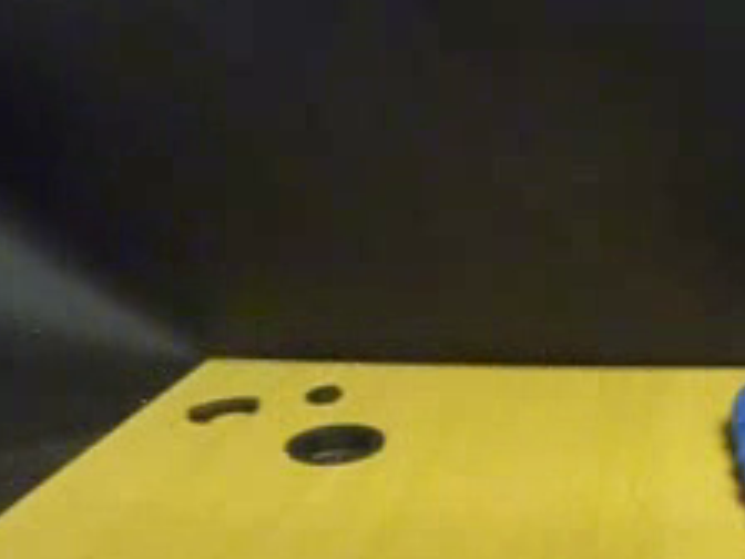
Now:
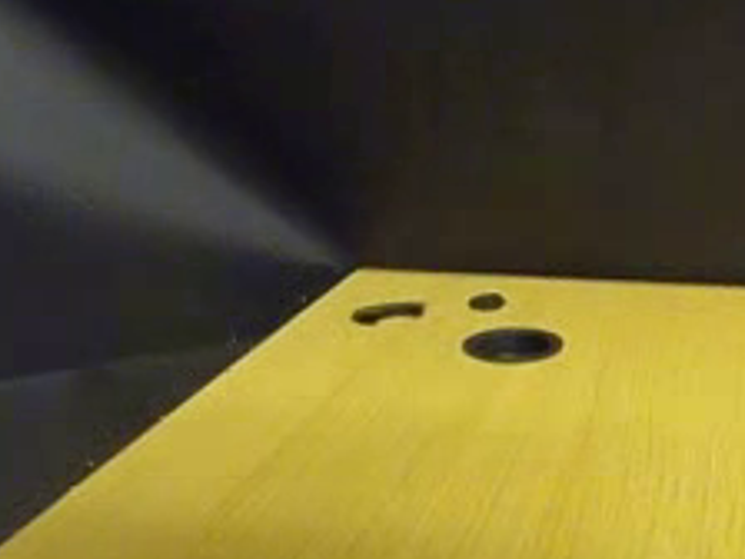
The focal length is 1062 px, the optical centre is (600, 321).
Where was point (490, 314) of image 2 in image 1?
[322, 409]
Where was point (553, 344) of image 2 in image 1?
[378, 441]
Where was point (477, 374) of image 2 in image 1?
[302, 473]
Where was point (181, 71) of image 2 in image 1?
[10, 170]
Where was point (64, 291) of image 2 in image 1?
out of view
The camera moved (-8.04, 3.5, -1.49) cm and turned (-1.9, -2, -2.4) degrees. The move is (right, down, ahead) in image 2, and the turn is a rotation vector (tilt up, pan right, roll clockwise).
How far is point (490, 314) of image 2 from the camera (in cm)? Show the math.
In image 1: (322, 409)
Lens distortion: too large to triangulate
Depth by eye ≈ 64.0 cm
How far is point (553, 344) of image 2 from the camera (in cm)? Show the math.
In image 1: (378, 441)
Lens distortion: too large to triangulate
Depth by eye ≈ 59.2 cm
